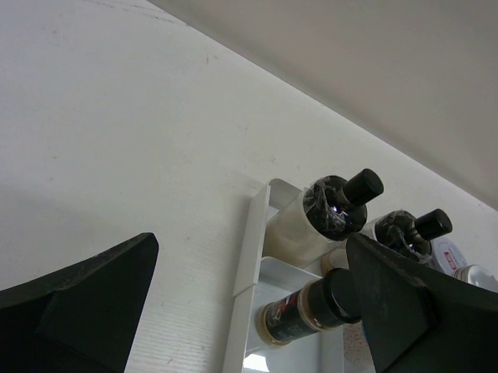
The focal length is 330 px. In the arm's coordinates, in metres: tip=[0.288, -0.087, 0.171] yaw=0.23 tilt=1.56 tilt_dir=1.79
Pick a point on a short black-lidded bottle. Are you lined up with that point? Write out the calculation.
Short black-lidded bottle: at (329, 211)
Going straight down, the gripper lands at: (150, 333)
Error right in the image ~ 0.098 m
Error up in the image ~ 0.084 m
Image right, in the arm's axes = (cos(yaw), sin(yaw)) = (cos(0.23), sin(0.23)) = (0.974, 0.228)
Image up, in the arm's axes = (-sin(yaw), cos(yaw)) = (-0.228, 0.974)
Move = error right * image right + error up * image up = 0.098 * (0.974, 0.228) + 0.084 * (-0.228, 0.974) = (0.076, 0.104) m
Target = tip + move = (0.288, -0.087) + (0.076, 0.104) = (0.364, 0.017) m
Distance to move = sqrt(0.076**2 + 0.104**2) = 0.129 m
Lined up (within 0.02 m)? 0.129 >= 0.02, so no
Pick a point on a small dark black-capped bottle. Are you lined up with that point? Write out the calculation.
Small dark black-capped bottle: at (325, 304)
Going straight down, the gripper lands at: (150, 333)
Error right in the image ~ 0.092 m
Error up in the image ~ 0.007 m
Image right, in the arm's axes = (cos(yaw), sin(yaw)) = (cos(0.23), sin(0.23)) = (0.974, 0.228)
Image up, in the arm's axes = (-sin(yaw), cos(yaw)) = (-0.228, 0.974)
Move = error right * image right + error up * image up = 0.092 * (0.974, 0.228) + 0.007 * (-0.228, 0.974) = (0.088, 0.028) m
Target = tip + move = (0.288, -0.087) + (0.088, 0.028) = (0.376, -0.059) m
Distance to move = sqrt(0.088**2 + 0.028**2) = 0.092 m
Lined up (within 0.02 m)? 0.092 >= 0.02, so no
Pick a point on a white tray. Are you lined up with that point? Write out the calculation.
White tray: at (304, 368)
Going straight down, the gripper lands at: (150, 333)
Error right in the image ~ 0.147 m
Error up in the image ~ -0.011 m
Image right, in the arm's axes = (cos(yaw), sin(yaw)) = (cos(0.23), sin(0.23)) = (0.974, 0.228)
Image up, in the arm's axes = (-sin(yaw), cos(yaw)) = (-0.228, 0.974)
Move = error right * image right + error up * image up = 0.147 * (0.974, 0.228) + (-0.011) * (-0.228, 0.974) = (0.146, 0.023) m
Target = tip + move = (0.288, -0.087) + (0.146, 0.023) = (0.434, -0.064) m
Distance to move = sqrt(0.146**2 + 0.023**2) = 0.148 m
Lined up (within 0.02 m)? 0.148 >= 0.02, so no
